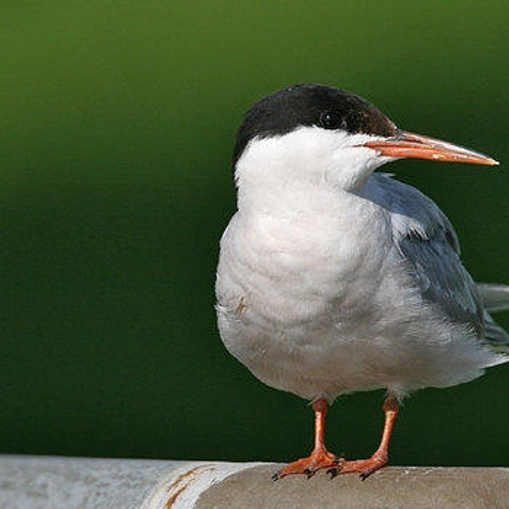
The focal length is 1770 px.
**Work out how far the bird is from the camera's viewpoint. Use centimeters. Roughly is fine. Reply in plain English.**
About 54 centimeters from the camera.

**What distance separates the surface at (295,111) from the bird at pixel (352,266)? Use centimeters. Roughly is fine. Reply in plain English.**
Straight line: 5 centimeters.

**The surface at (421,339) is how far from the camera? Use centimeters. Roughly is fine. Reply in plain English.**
Maybe 56 centimeters.

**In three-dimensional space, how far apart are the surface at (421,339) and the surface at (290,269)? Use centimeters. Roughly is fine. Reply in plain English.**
About 5 centimeters.

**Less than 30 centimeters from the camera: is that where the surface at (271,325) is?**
Nope.

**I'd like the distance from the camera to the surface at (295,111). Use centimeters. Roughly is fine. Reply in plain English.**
53 centimeters or so.

